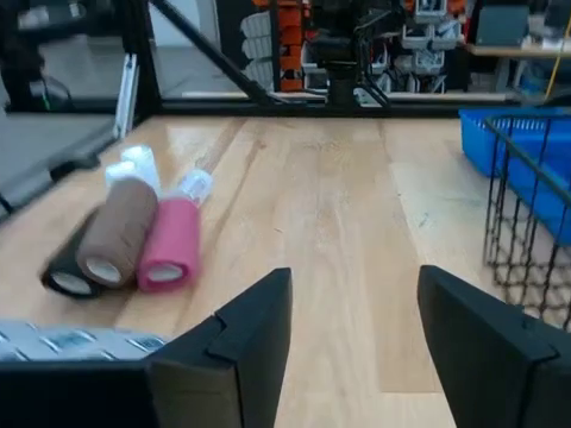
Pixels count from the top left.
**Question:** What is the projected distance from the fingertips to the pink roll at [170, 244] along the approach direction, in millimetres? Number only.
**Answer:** 185

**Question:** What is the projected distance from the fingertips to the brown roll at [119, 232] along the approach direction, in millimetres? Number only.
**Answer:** 173

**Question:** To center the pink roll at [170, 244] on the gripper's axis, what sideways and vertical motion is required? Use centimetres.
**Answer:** left: 13.0 / down: 7.5

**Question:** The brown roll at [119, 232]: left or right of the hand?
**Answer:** left

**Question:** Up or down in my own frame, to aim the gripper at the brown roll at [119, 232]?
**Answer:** down

